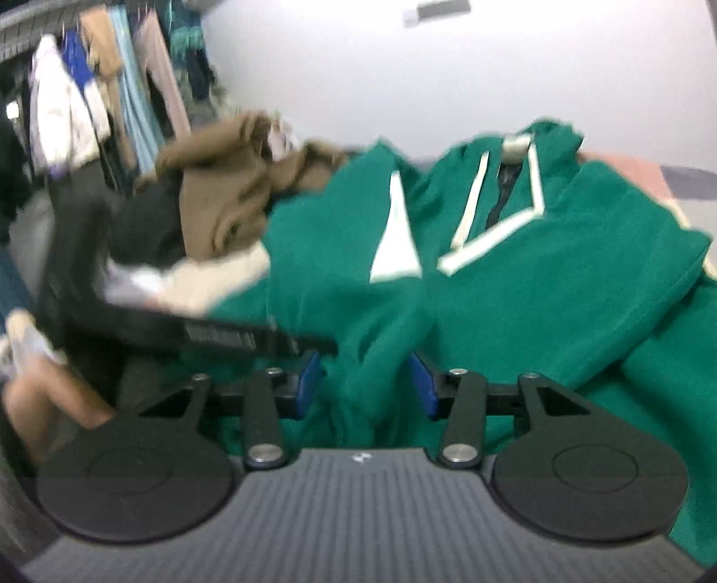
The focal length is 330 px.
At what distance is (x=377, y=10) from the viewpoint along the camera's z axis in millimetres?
1267

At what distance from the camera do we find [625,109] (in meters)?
0.991

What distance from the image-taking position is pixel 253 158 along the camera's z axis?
613 millimetres

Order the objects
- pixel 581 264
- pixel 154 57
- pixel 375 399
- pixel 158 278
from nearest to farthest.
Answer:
pixel 375 399 → pixel 581 264 → pixel 158 278 → pixel 154 57

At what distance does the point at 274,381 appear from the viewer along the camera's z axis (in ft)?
0.308

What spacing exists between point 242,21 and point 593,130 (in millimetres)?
2127

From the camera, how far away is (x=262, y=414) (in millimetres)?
71

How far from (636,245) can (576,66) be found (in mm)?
1395

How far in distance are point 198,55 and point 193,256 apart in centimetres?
164.3

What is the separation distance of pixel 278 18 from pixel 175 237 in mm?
1739

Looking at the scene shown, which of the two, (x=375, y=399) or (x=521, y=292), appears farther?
(x=521, y=292)

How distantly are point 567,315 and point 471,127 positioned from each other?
1510 millimetres

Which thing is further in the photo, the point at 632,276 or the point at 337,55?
the point at 337,55

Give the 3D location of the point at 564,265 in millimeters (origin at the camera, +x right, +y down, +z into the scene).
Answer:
(171, -11, 245)

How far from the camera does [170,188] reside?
1.954ft

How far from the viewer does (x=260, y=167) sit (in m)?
0.614

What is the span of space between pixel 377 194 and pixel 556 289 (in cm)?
23.9

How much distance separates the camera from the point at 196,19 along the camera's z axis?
1.590 metres

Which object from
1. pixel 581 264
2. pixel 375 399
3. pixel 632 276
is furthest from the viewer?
pixel 581 264

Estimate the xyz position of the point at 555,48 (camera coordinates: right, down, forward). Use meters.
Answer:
(0.844, -1.016, 1.016)

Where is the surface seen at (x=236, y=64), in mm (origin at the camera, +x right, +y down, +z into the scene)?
(-860, -1437, 1778)

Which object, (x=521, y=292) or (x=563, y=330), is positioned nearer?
(x=563, y=330)

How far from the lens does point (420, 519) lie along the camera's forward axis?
0.040 m
